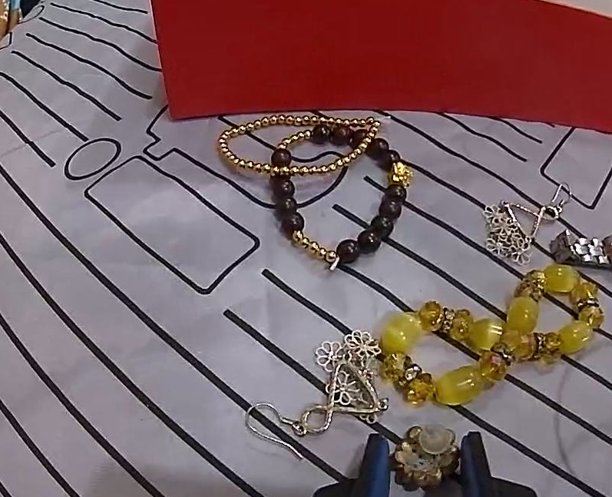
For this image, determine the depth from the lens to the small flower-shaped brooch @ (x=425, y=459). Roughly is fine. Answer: roughly 115 mm
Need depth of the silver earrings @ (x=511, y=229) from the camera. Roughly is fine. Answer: roughly 164 mm
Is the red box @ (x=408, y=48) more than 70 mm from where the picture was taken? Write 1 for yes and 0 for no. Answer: 1
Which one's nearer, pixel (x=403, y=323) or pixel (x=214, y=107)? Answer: pixel (x=403, y=323)
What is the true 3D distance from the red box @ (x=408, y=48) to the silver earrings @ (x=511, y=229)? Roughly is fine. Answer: roughly 84 mm
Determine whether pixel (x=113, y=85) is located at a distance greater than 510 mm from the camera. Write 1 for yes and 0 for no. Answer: 0
